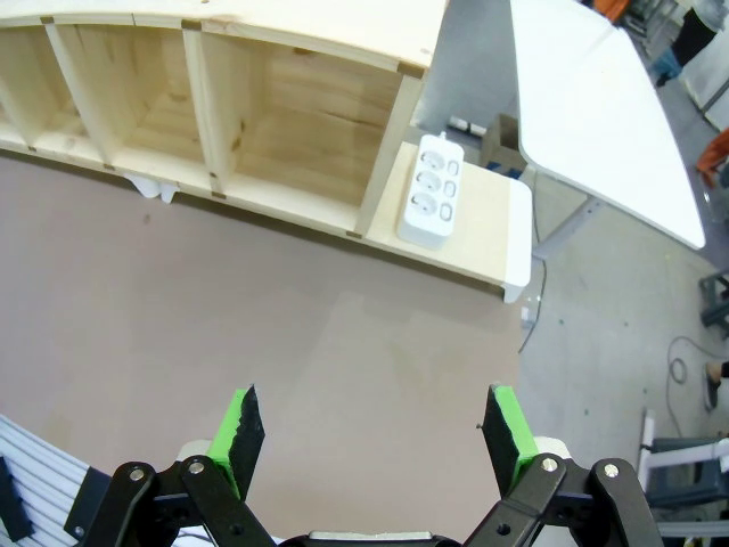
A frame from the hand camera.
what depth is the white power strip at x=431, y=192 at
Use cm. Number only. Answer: 55.4
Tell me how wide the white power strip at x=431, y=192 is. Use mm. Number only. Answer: 70
